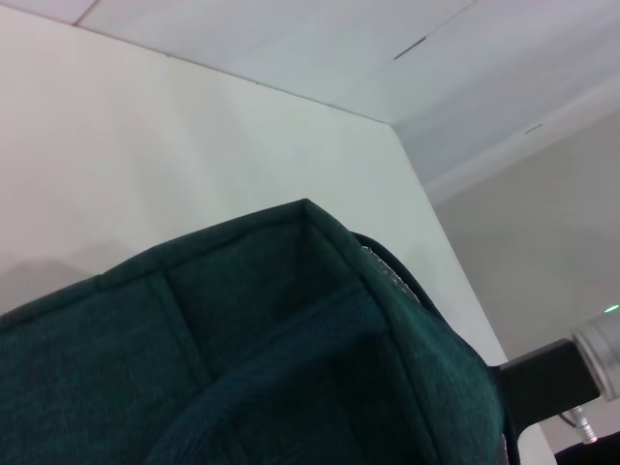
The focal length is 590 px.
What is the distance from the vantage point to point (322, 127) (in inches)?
28.67

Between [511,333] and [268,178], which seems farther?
[511,333]

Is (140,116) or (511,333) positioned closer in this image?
(140,116)

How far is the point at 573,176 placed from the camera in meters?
1.457

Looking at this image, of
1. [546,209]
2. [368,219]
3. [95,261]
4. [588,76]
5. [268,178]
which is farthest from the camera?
[546,209]

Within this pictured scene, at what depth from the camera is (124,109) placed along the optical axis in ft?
1.475

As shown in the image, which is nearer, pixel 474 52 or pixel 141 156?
pixel 141 156

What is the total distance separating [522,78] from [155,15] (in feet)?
2.195

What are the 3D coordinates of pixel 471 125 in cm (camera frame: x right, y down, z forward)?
(30.4, -20.1, 108.0)

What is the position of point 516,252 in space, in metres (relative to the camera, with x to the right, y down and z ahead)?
(0.563, 0.044, 1.574)

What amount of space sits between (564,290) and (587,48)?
808mm

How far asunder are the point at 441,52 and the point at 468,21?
61 millimetres

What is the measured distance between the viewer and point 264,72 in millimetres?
619

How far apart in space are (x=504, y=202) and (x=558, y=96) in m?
0.478

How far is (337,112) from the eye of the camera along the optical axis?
0.783 meters

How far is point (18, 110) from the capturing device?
14.56 inches

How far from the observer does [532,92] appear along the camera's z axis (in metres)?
1.026

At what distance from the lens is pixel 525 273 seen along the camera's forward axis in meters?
1.580

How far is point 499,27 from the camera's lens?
0.730m

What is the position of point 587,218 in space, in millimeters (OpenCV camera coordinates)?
(702, -43, 1476)

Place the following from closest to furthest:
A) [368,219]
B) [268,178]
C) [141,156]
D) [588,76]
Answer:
[141,156] < [268,178] < [368,219] < [588,76]

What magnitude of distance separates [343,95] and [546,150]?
2.949ft

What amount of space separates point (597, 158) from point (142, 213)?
4.279 ft
